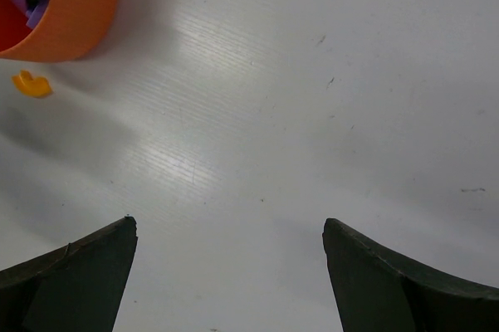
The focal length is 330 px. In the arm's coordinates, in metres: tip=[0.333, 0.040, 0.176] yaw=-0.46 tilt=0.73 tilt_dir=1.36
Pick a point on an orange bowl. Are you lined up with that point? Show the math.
Orange bowl: pixel (77, 19)
Spot straight below the gripper: (275, 174)
Gap right in the image ≈ -0.156 m
Gap up in the image ≈ 0.132 m
Image right, in the arm's axes = (cos(yaw), sin(yaw)) = (cos(-0.46), sin(-0.46)) = (0.896, -0.444)
Image up, in the arm's axes = (-sin(yaw), cos(yaw)) = (0.444, 0.896)
Move = gap right × image right + gap up × image up = -0.156 × (0.896, -0.444) + 0.132 × (0.444, 0.896) = (-0.081, 0.188) m
Goal = tip + move = (0.333, 0.040) + (-0.081, 0.188) = (0.252, 0.228) m
Distance to move = √((-0.081)² + 0.188²) = 0.205 m
Lined up (within 0.02 m)? 0.205 ≥ 0.02, so no
